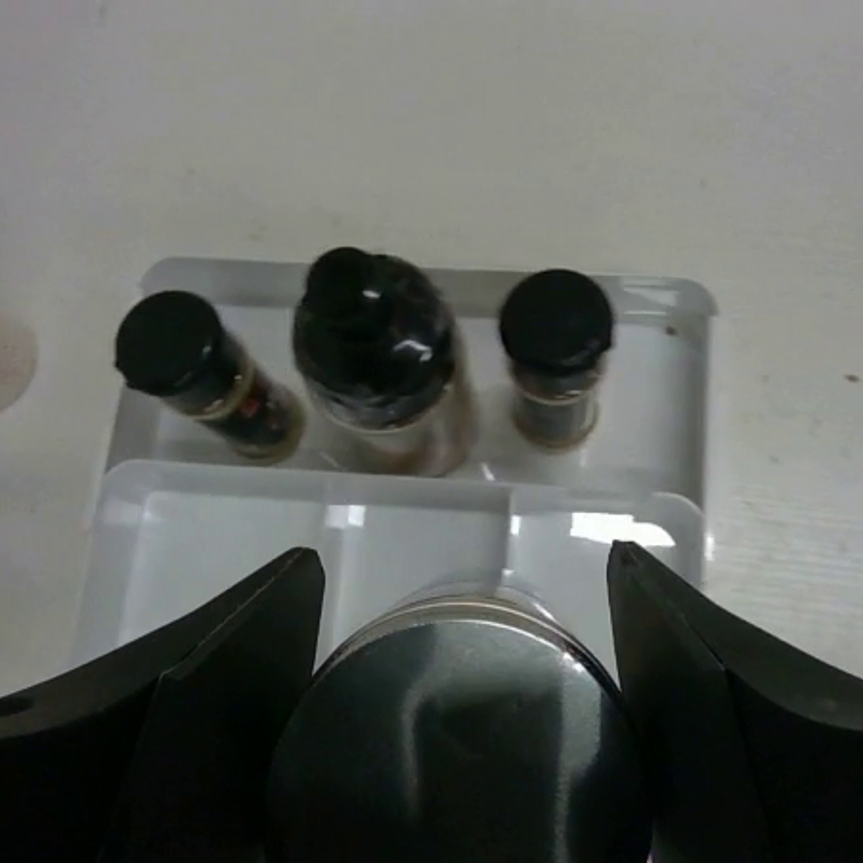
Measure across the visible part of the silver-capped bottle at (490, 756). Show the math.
Real span ≈ 4.7 cm
Edges: (274, 756), (638, 756)
Apparent span = 638 − 274 = 364 px
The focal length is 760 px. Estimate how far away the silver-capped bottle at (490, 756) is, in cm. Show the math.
Depth = focal length × real span ÷ apparent span = 760 × 4.7 ÷ 364 = 9.8 cm
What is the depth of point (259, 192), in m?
0.41
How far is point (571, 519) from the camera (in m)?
0.35
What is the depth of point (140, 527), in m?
0.36
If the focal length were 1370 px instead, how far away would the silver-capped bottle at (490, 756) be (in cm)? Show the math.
Depth = focal length × real span ÷ apparent span = 1370 × 4.7 ÷ 364 = 17.7 cm
